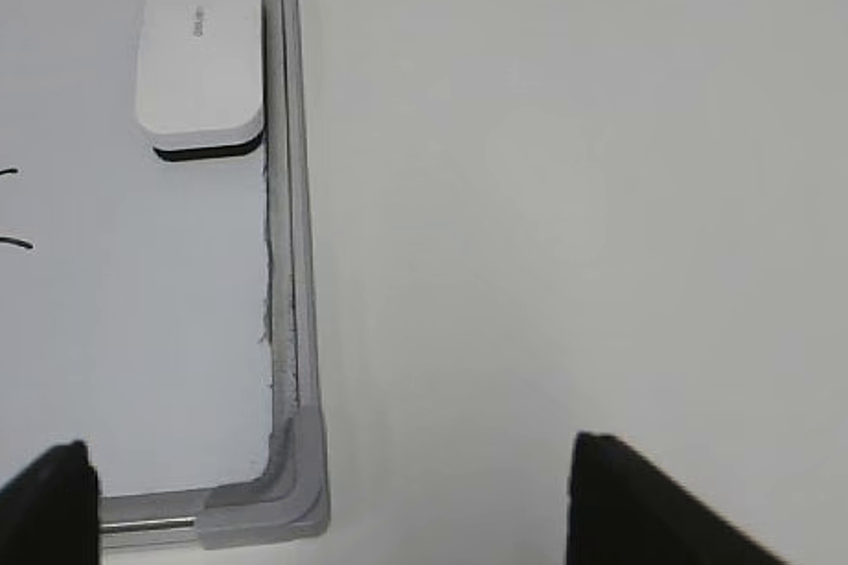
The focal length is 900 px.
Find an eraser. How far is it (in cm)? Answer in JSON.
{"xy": [201, 57], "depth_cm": 43.8}
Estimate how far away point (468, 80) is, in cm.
47.3
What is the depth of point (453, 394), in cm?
36.6
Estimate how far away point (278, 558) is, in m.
0.333
